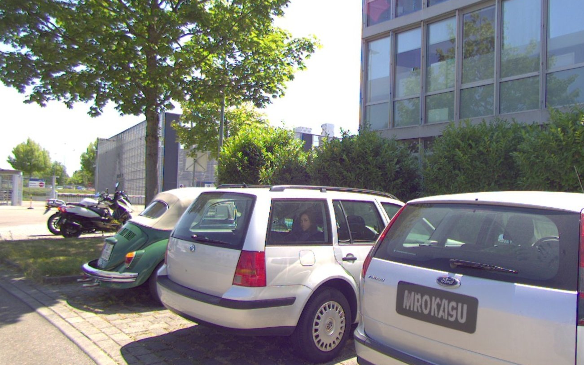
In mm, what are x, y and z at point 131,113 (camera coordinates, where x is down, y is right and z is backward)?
(-1447, -3519, -9901)

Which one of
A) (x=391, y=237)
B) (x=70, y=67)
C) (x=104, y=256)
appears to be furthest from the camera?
(x=70, y=67)

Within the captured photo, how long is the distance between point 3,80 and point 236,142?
637 centimetres

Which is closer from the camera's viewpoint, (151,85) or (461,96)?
(151,85)

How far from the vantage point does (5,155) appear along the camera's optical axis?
75654mm

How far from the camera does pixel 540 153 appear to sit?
737 cm

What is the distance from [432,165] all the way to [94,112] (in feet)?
28.5

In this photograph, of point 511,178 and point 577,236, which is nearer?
point 577,236

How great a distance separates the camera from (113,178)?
60418mm

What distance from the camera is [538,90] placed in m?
11.3

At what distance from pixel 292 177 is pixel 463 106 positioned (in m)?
5.50

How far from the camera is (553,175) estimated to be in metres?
7.27

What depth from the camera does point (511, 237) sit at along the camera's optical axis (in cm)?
265

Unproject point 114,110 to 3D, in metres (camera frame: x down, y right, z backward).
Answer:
(-1.50, -3.85, -9.84)

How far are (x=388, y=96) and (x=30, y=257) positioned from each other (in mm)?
11263

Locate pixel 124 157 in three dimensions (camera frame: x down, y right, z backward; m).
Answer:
(-3.01, -20.76, -56.07)

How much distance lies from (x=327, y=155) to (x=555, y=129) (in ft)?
18.1

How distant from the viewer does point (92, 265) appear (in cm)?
593

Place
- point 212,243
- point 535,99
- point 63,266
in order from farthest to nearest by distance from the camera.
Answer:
point 535,99
point 63,266
point 212,243

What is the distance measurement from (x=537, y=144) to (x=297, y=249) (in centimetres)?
596

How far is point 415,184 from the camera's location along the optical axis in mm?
10315

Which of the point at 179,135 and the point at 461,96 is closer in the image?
the point at 461,96

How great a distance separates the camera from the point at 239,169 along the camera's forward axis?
1375cm
